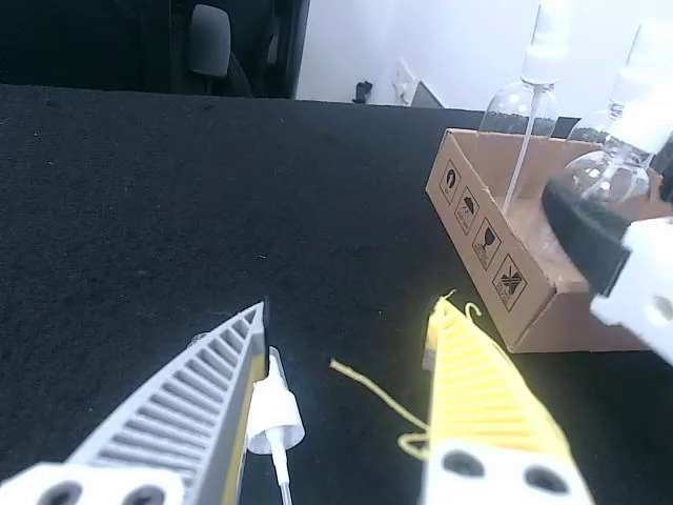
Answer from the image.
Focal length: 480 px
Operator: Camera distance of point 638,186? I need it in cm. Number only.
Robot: 23.1
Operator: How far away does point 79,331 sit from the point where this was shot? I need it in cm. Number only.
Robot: 22.9
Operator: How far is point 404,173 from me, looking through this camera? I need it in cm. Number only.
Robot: 38.8
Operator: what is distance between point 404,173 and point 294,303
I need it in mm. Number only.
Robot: 174
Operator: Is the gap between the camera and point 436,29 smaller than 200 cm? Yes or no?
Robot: yes
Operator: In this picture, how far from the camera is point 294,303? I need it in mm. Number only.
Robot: 264
